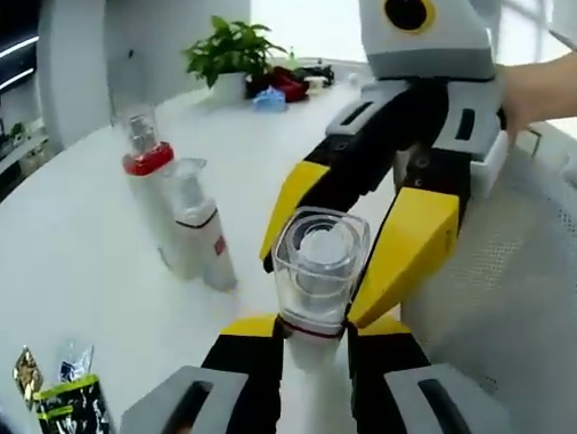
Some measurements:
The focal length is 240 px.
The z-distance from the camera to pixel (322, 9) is 60.9 inches.
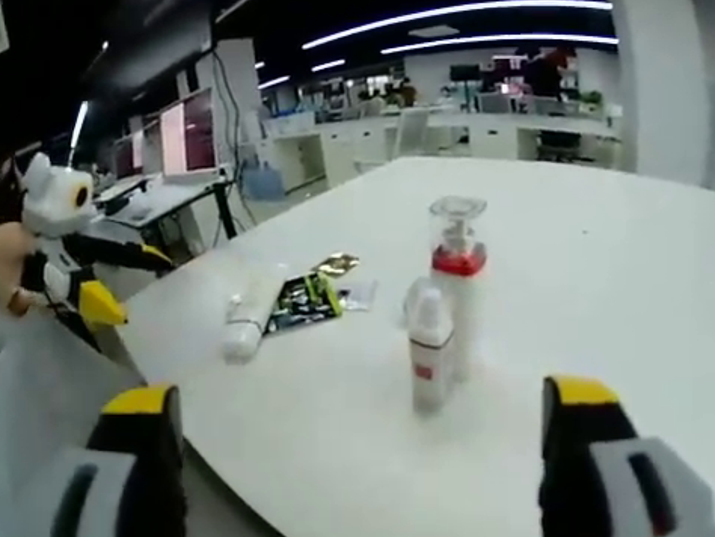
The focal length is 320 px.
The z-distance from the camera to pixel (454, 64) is 181.3 inches.
